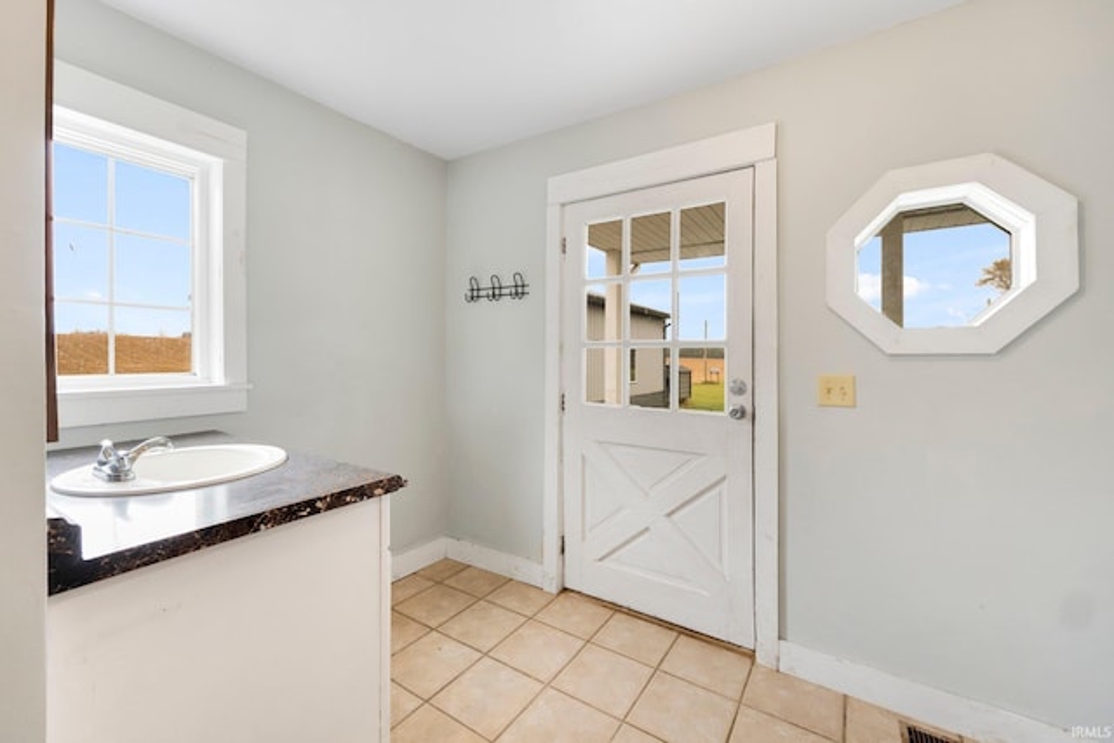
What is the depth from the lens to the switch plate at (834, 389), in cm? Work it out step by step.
Edges: (817, 391), (856, 391)
Physical size parallel to the image plane ~ 14.6 cm
Size in pixels = 856 - 817 = 39 px
Focal length ~ 460 px
Depth = focal length * physical size / size in pixels = 460 * 14.6 / 39 = 172.2 cm
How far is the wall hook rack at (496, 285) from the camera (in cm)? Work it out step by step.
Edges: (465, 290), (529, 285)
Physical size parallel to the image plane ~ 36.0 cm
Size in pixels = sqrt((529 - 465)**2 + (290 - 285)**2) = 64 px
Depth = focal length * physical size / size in pixels = 460 * 36.0 / 64 = 258.8 cm
